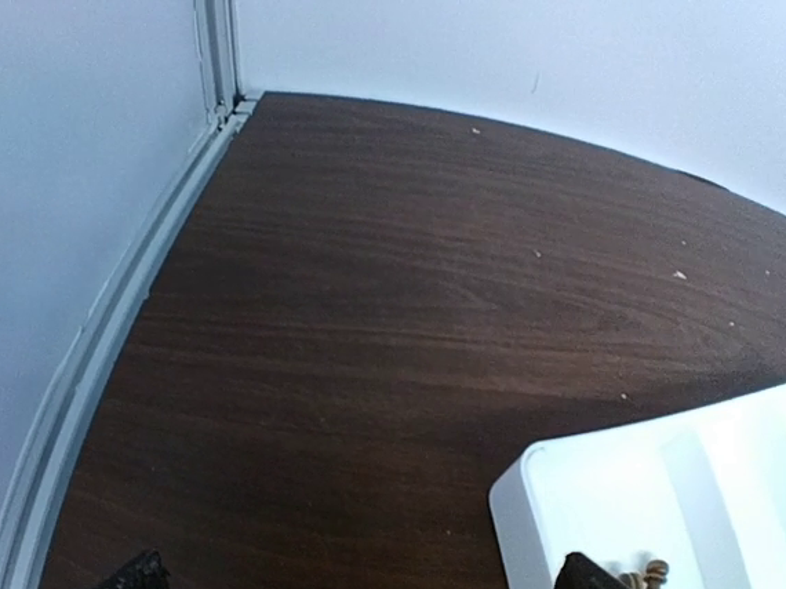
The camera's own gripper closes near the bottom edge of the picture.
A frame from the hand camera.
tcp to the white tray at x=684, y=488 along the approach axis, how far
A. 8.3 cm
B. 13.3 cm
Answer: A. 8.3 cm
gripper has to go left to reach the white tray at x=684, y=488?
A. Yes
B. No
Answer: B. No
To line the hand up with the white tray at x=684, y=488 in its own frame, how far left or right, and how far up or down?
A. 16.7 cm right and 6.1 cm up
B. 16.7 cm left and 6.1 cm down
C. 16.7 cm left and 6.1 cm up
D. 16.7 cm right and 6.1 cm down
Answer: D. 16.7 cm right and 6.1 cm down
